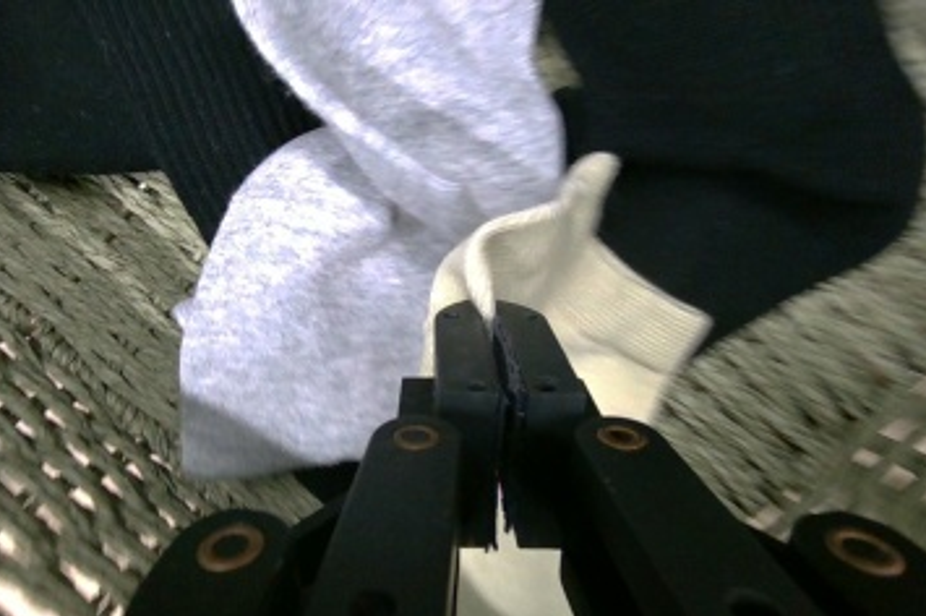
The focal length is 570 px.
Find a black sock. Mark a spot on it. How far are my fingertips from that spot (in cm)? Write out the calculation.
Where the fingertips would meet: pixel (479, 346), depth ≈ 11.2 cm
Black sock: pixel (747, 100), depth ≈ 13.1 cm
Ahead = object depth - fingertip depth = 13.1 - 11.2 = 1.9 cm
Right of the fingertips ≈ 6.4 cm
Down from the fingertips ≈ -5.6 cm
Total distance = sqrt(ahead^2 + right^2 + down^2) = sqrt(1.9^2 + 6.4^2 + (-5.6)^2) = 8.7 cm
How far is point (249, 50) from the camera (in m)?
0.136
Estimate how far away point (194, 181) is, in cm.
14.2
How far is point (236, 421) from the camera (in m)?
0.137
